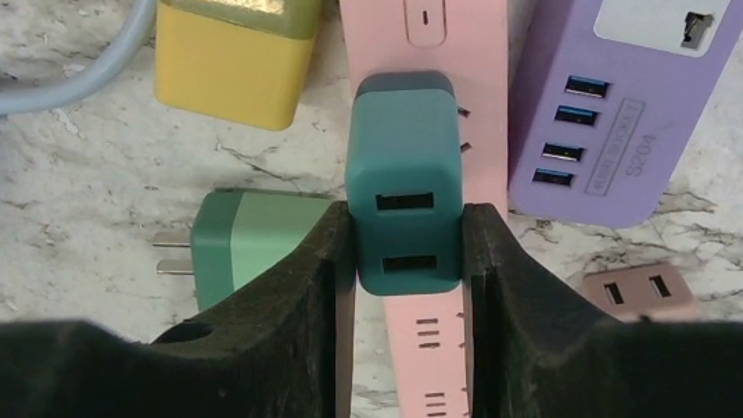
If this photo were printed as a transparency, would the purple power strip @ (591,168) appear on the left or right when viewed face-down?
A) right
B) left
B
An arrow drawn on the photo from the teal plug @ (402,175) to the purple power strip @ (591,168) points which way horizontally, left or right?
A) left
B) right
B
